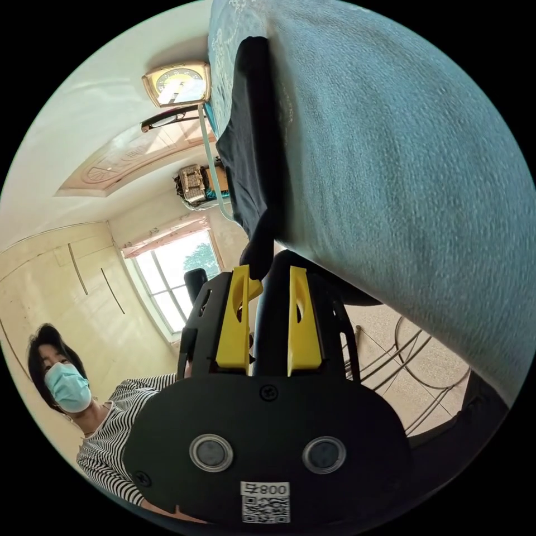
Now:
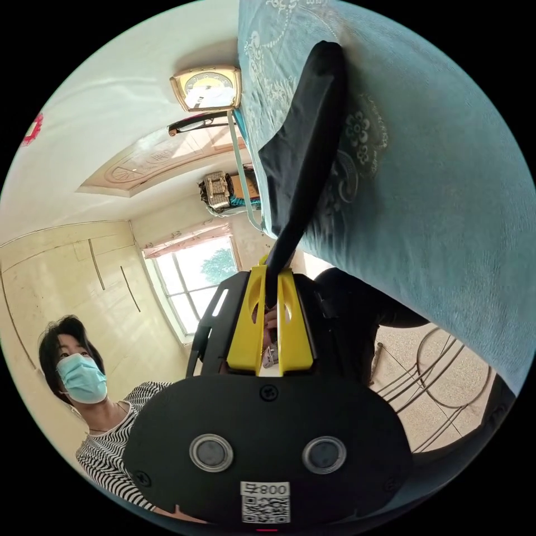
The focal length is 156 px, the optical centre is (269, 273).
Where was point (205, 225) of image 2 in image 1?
[182, 220]
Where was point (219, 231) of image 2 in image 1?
[196, 225]
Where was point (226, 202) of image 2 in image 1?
[202, 195]
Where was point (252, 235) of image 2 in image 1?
[230, 228]
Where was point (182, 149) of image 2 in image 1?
[156, 145]
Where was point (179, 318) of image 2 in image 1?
[164, 317]
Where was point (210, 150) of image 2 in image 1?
[183, 144]
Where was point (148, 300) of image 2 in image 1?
[131, 301]
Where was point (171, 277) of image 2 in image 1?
[152, 276]
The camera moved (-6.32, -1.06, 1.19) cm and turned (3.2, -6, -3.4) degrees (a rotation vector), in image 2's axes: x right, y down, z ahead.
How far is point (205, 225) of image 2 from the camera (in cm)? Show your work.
Same point in image 1: (182, 220)
Lens distortion: too large to triangulate
Depth by eye ≈ 322.6 cm
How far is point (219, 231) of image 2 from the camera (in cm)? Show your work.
Same point in image 1: (196, 225)
Lens distortion: too large to triangulate
Depth by eye ≈ 334.6 cm
